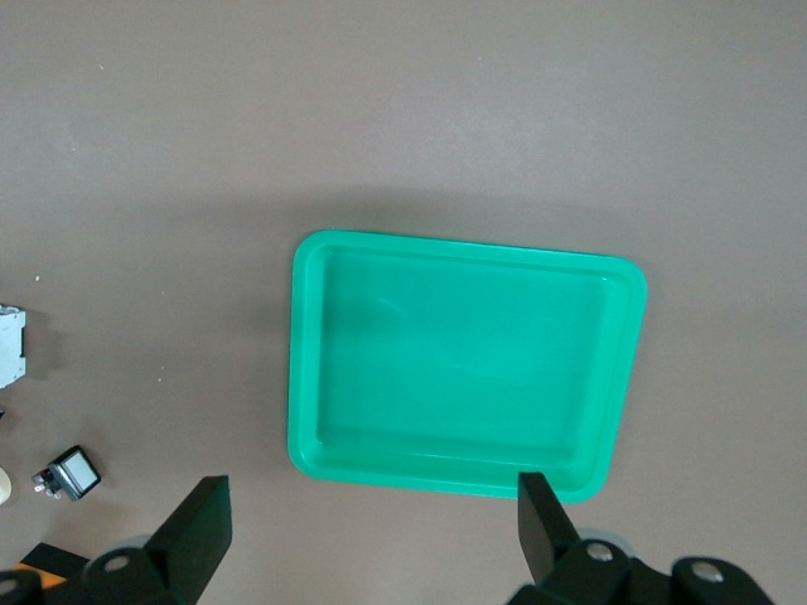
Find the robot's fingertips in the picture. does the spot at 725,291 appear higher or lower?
higher
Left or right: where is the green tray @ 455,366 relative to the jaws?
right
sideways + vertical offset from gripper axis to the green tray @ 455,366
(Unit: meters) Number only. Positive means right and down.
[0.065, 0.043]
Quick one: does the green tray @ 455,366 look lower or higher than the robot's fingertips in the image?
higher
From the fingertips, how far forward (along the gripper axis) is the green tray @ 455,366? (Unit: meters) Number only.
0.338
